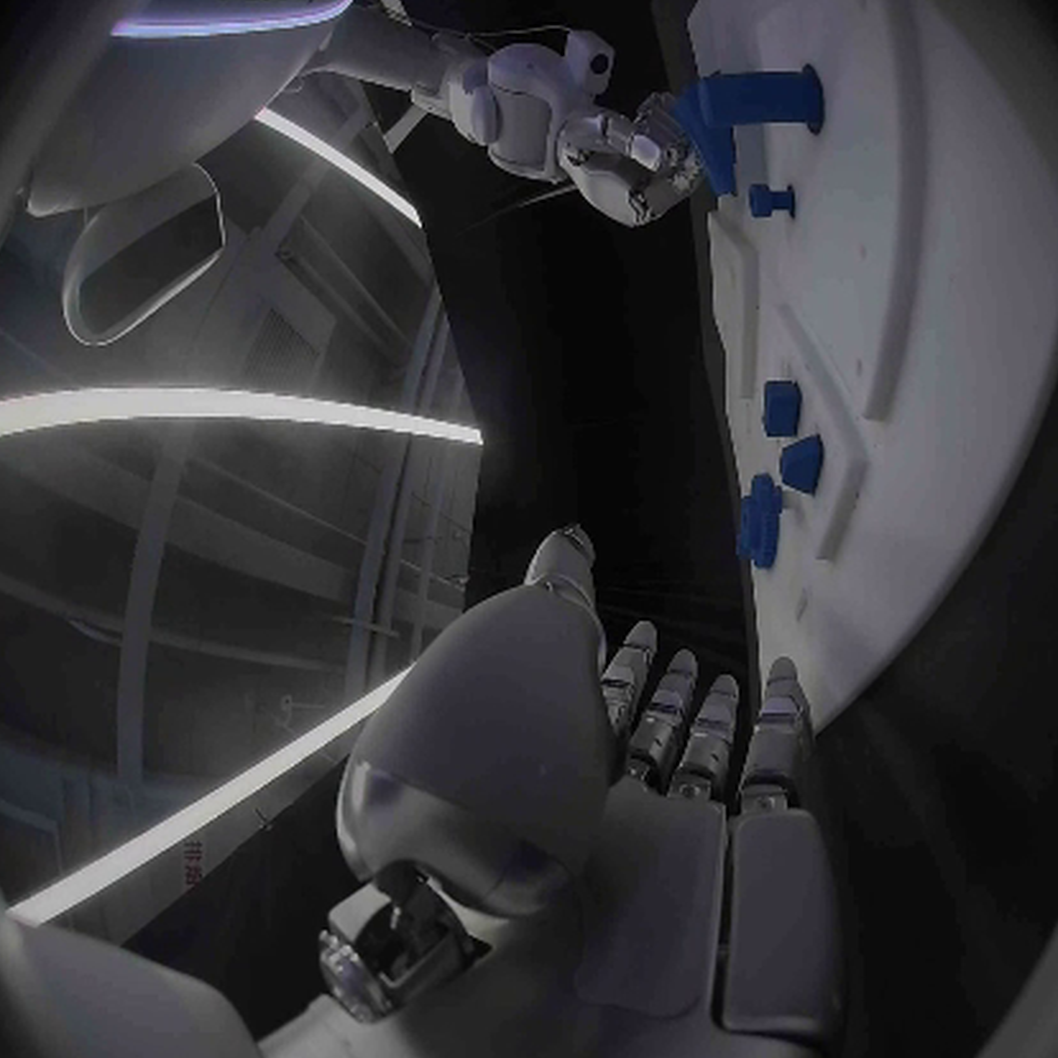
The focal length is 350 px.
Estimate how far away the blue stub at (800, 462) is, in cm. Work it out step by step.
Physical size: about 1.7 cm
Endpoints: (794, 487), (807, 438)
Apparent size = sqrt((807 - 794)^2 + (487 - 438)^2) = 51 px
Depth = focal length * physical size / apparent size = 350 * 1.7 / 51 = 11.7 cm
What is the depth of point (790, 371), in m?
0.13
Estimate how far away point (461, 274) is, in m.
1.37
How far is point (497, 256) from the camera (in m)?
1.25
